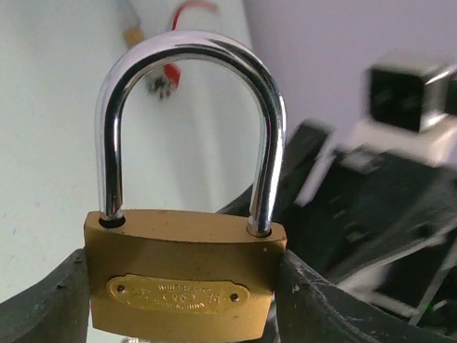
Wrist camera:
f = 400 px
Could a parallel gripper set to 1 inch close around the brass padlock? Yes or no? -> No
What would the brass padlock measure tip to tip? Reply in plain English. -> About 4.0 inches, I think.
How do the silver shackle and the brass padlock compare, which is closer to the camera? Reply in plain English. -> The silver shackle.
